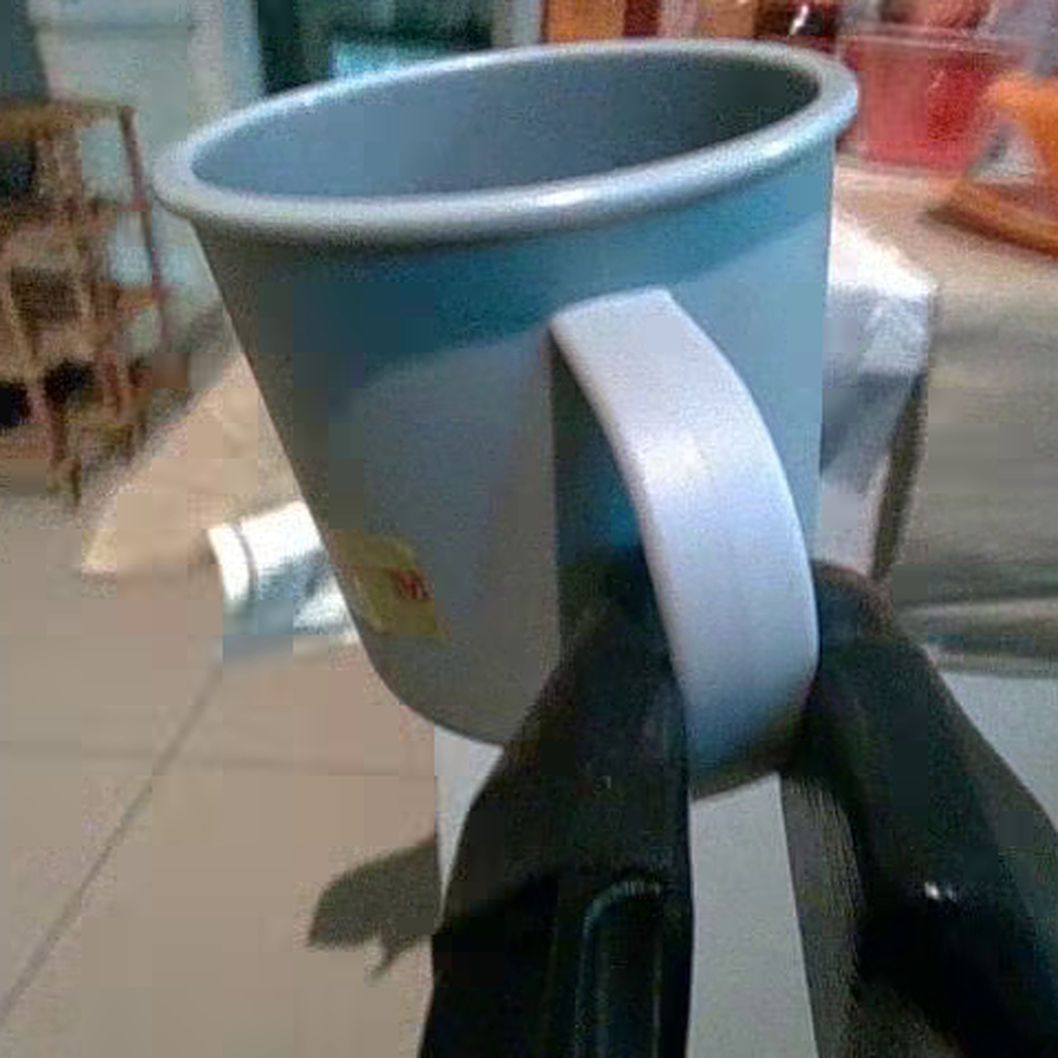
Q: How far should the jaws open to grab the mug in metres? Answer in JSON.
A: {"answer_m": 0.076}
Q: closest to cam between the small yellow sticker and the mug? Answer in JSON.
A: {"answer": "mug"}
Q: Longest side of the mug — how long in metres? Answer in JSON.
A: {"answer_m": 0.109}
